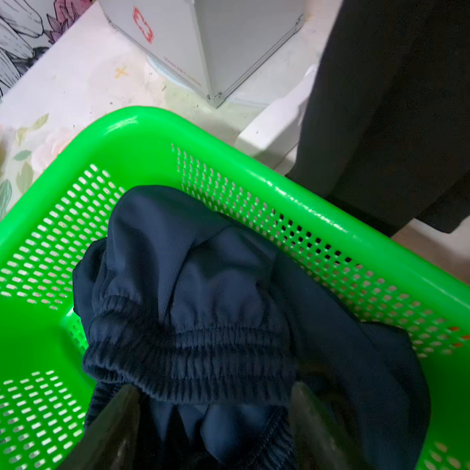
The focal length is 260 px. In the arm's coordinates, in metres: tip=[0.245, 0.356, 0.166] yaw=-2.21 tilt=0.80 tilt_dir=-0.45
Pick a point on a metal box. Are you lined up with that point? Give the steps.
Metal box: pixel (211, 40)
Going straight down, the gripper lands at: (233, 377)
Error right in the picture ≈ -0.021 m
Error up in the picture ≈ 0.278 m
Picture right, in the arm's axes = (cos(yaw), sin(yaw)) = (cos(-2.21), sin(-2.21)) = (-0.597, -0.803)
Picture up, in the arm's axes = (-sin(yaw), cos(yaw)) = (0.803, -0.597)
Move = error right · picture right + error up · picture up = -0.021 · (-0.597, -0.803) + 0.278 · (0.803, -0.597) = (0.236, -0.149) m
New position = tip + move = (0.245, 0.356) + (0.236, -0.149) = (0.481, 0.207) m
Distance to move = √(0.236² + (-0.149)²) = 0.279 m
Lined up (within 0.02 m)? 0.279 ≥ 0.02, so no
